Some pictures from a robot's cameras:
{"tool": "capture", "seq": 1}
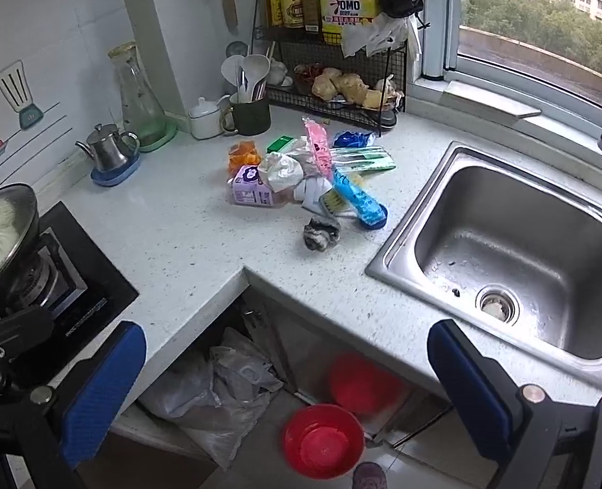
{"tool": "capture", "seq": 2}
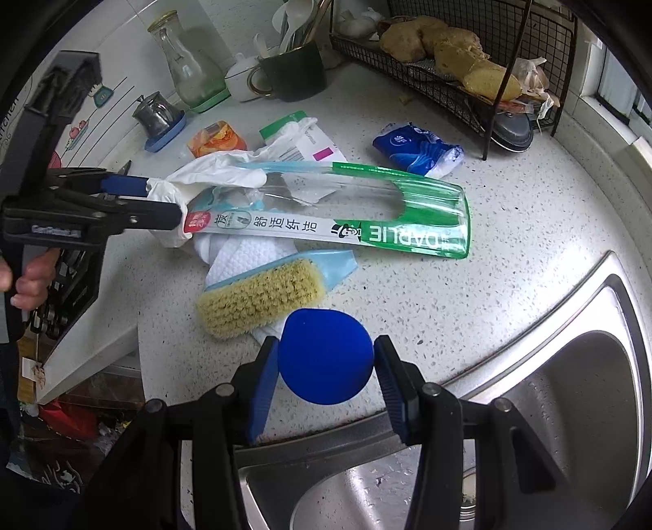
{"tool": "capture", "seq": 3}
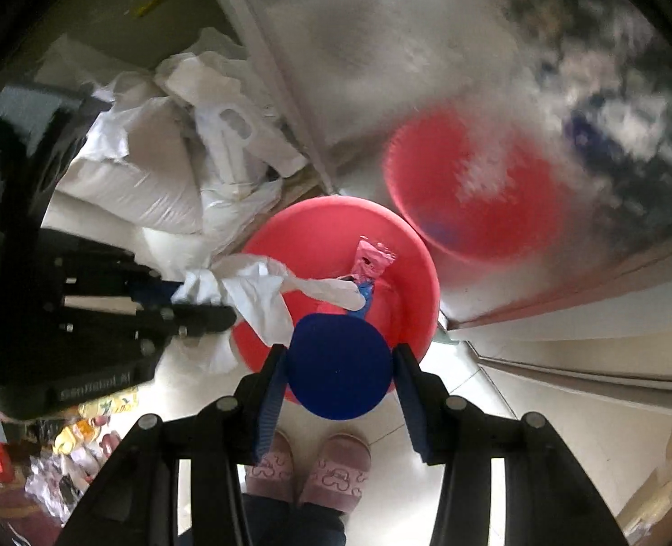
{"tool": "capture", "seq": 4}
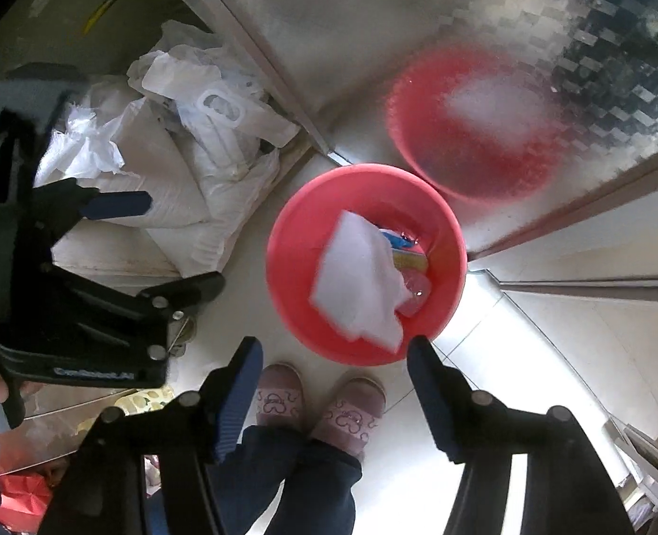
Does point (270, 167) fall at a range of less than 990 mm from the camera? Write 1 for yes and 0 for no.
1
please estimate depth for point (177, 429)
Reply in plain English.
That's 60 mm.
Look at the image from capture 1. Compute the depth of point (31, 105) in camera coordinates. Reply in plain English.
That's 495 mm.
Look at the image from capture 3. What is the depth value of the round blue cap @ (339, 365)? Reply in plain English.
Maybe 99 mm.
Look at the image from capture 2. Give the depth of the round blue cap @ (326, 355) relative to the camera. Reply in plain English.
100 mm.
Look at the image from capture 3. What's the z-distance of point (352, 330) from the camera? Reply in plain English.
The depth is 103 mm.
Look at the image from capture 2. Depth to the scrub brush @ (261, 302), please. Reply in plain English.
It's roughly 149 mm from the lens.
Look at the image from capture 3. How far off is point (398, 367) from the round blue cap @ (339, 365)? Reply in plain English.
approx 22 mm
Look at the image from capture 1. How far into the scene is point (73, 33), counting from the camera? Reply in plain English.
492 mm, roughly.
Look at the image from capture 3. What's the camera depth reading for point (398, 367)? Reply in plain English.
97 mm from the camera.
